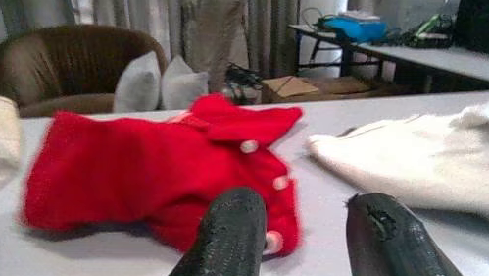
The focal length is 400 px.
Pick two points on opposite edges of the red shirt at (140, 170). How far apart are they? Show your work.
Actual size ≈ 22.4 cm
Edges: (31, 166), (291, 177)
Size in the image = √((291 - 31)² + (177 - 166)²) = 260 px
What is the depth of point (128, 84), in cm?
124.2
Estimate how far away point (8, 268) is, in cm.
30.1
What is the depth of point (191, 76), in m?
1.305
